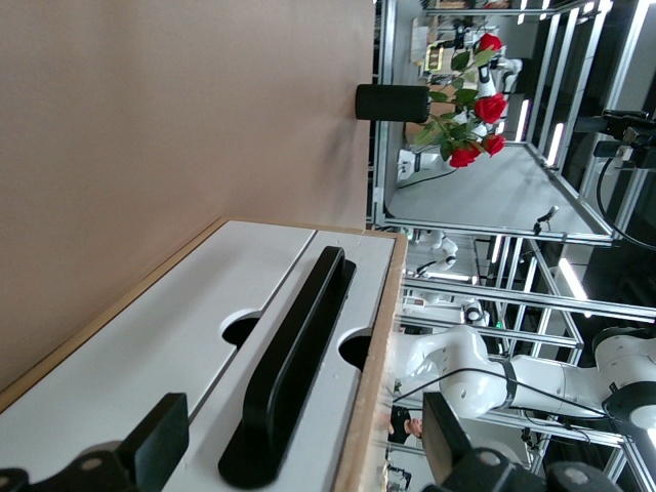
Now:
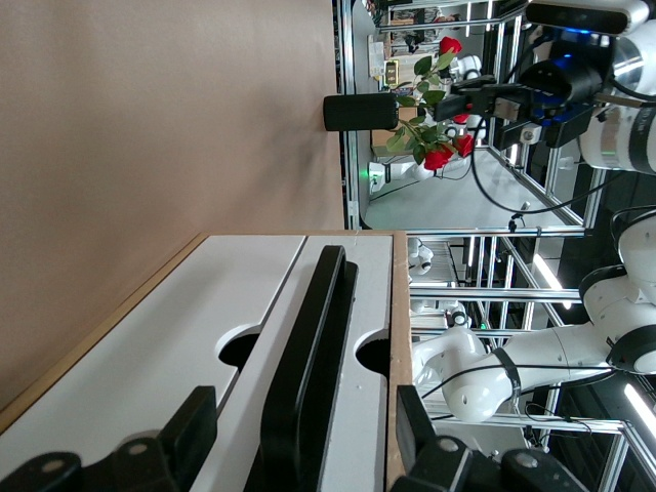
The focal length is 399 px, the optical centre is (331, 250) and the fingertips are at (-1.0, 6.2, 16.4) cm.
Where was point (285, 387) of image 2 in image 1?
[269, 369]
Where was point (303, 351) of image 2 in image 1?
[289, 340]
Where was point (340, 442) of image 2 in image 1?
[311, 420]
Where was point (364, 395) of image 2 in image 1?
[338, 383]
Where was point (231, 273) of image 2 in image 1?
[242, 259]
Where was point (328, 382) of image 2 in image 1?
[309, 369]
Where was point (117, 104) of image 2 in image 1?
[155, 93]
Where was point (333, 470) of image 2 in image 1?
[301, 442]
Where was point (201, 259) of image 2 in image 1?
[217, 244]
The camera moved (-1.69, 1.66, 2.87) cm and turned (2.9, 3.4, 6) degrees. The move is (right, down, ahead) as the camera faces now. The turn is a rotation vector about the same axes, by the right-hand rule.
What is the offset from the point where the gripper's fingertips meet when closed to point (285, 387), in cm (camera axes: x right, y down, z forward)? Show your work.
In image 1: (269, 369)
Lens distortion: small
Without the rotation = (269, 369) rotated by (-2.9, -3.4, -6) degrees = (258, 400)
Parallax in x = 258 - 285 = -27 px
Pixels from centre = 258 - 331 = -73 px
Depth = (focal length × move right - pixels from centre × move ahead) / parallax = (399 × (-1.69) - (-73) × 2.87) / (-27) = (-674.31 - (-209.51)) / (-27) = -464.8 / (-27) = 17.2 cm
Right of the camera = (x - centre x) × depth / focal length = (285 - 331) × 17.2 / 399 = -2.0 cm
Down from the camera = (y - centre y) × depth / focal length = (387 - 250) × 17.2 / 399 = 5.9 cm
From the fingertips = (right, down, depth) - fingertips = (-2.0, 5.9, 17.2) - (-1.0, 6.2, 16.4) = (-1.0, -0.3, 0.8) cm
Between the fingers? maybe
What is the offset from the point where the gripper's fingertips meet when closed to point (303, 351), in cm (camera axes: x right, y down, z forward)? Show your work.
In image 1: (289, 340)
Lens distortion: small
Without the rotation = (289, 340) rotated by (-2.9, -3.4, -6) degrees = (275, 367)
Parallax in x = 275 - 303 = -28 px
Pixels from centre = 275 - 331 = -56 px
Depth = (focal length × move right - pixels from centre × move ahead) / parallax = (399 × (-1.69) - (-56) × 2.87) / (-28) = (-674.31 - (-160.72)) / (-28) = -513.59 / (-28) = 18.3 cm
Right of the camera = (x - centre x) × depth / focal length = (303 - 331) × 18.3 / 399 = -1.3 cm
Down from the camera = (y - centre y) × depth / focal length = (351 - 250) × 18.3 / 399 = 4.6 cm
From the fingertips = (right, down, depth) - fingertips = (-1.3, 4.6, 18.3) - (-1.0, 6.2, 16.4) = (-0.3, -1.6, 1.9) cm
Between the fingers? no
